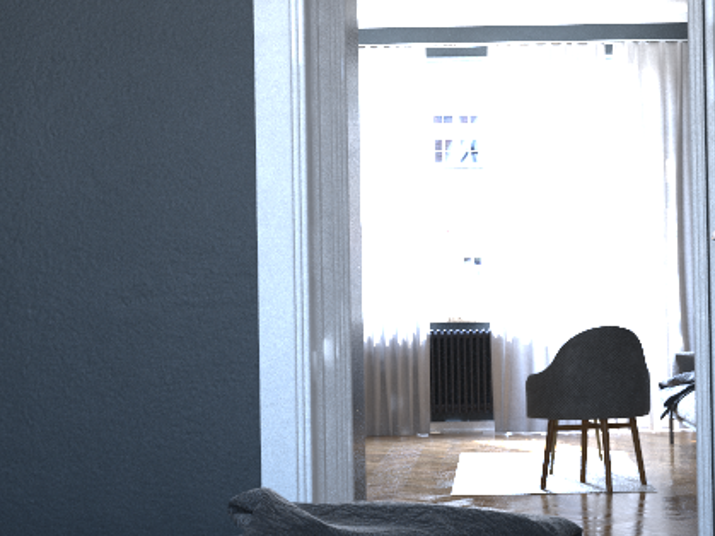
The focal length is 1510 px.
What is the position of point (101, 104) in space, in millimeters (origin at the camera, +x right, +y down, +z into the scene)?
(-553, -355, 3373)

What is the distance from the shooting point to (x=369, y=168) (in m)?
10.8

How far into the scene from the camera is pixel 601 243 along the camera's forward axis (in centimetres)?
1062

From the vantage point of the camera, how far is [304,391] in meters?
3.31

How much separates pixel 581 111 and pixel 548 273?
1.18m

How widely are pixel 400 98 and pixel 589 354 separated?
13.2 feet

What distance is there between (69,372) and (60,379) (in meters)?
0.02

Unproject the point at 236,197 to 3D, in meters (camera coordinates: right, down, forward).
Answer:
(-0.26, -0.15, 3.34)

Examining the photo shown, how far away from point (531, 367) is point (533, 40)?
7.80 feet

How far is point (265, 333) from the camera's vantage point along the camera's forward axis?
3296mm

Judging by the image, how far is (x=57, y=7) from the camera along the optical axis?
133 inches

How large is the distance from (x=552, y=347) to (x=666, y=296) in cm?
89

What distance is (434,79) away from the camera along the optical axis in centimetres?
1121

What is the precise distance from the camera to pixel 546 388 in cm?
735

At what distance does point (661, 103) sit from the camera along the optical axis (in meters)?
10.7

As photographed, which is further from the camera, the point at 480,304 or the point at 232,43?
the point at 480,304

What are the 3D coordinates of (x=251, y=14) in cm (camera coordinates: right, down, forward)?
(-23, -55, 335)

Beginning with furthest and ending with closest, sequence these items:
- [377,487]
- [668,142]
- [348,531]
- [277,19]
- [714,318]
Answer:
1. [668,142]
2. [377,487]
3. [714,318]
4. [277,19]
5. [348,531]

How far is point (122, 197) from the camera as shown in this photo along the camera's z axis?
132 inches

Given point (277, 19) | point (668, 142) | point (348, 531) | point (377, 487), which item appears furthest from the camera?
point (668, 142)

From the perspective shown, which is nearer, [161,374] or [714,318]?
[161,374]

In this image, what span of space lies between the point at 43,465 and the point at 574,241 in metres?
7.63

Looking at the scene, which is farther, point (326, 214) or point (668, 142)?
point (668, 142)
